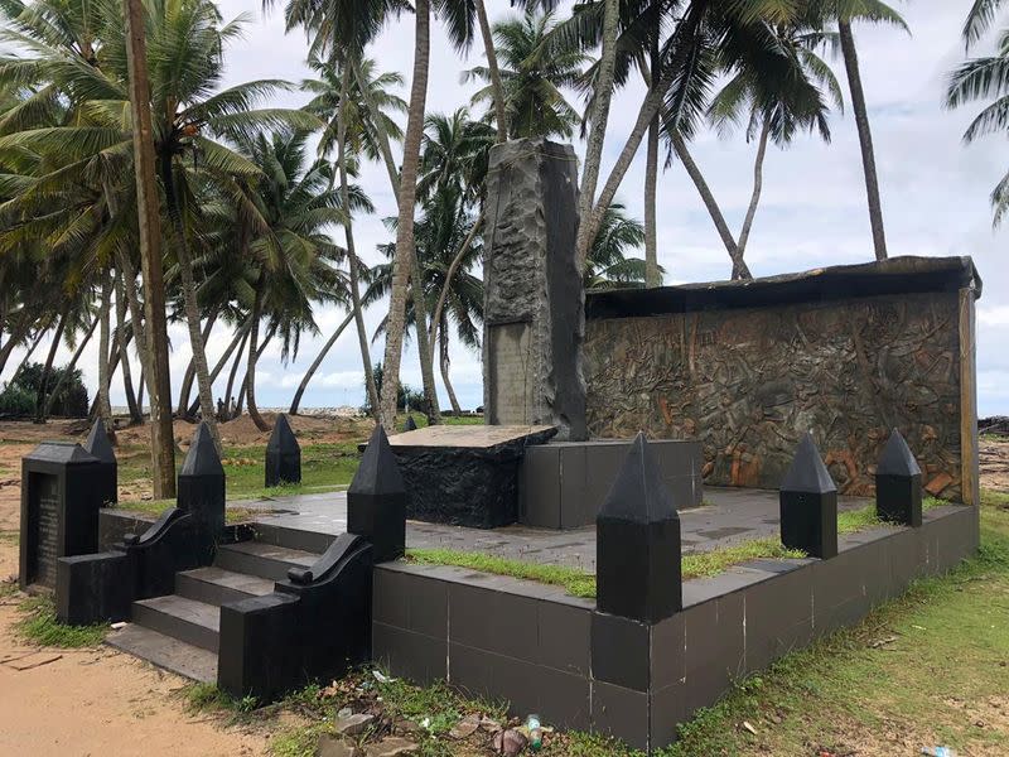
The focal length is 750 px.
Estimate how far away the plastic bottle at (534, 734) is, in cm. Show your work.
Endpoints: (531, 714), (536, 750)
True span ≈ 19.3 cm
Apparent span = √((536 − 531)² + (750 − 714)²) = 36 px
Depth = focal length × true span / apparent span = 750 × 19.3 / 36 = 402.1 cm
